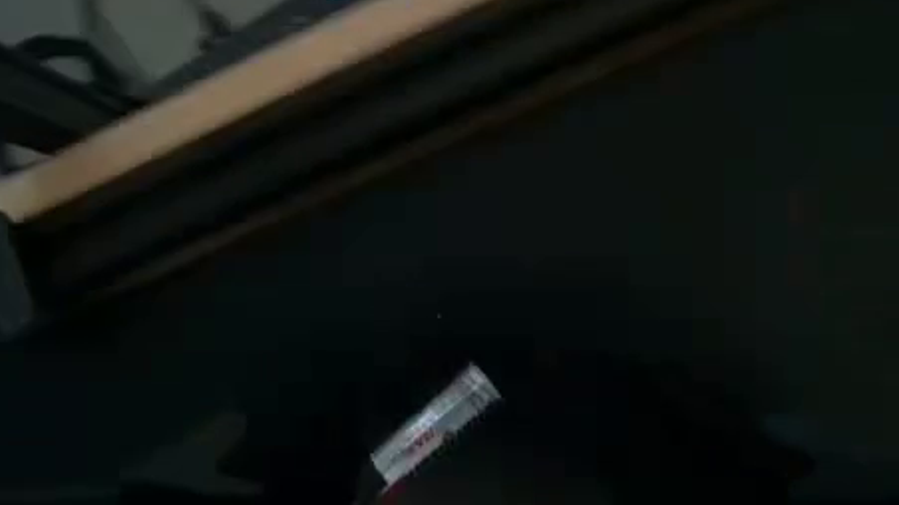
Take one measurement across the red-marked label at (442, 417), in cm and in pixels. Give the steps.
Physical size ≈ 3.6 cm
Edges: (376, 474), (488, 378)
Size in the image = √((488 - 376)² + (474 - 378)²) = 148 px
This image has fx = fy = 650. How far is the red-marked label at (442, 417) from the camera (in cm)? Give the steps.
Depth = focal length × physical size / size in the image = 650 × 3.6 / 148 = 15.8 cm
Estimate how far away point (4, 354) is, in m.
0.18
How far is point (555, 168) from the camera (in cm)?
16.1
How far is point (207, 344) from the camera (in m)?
0.17
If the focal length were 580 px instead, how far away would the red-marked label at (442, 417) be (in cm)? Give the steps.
Depth = focal length × physical size / size in the image = 580 × 3.6 / 148 = 14.1 cm
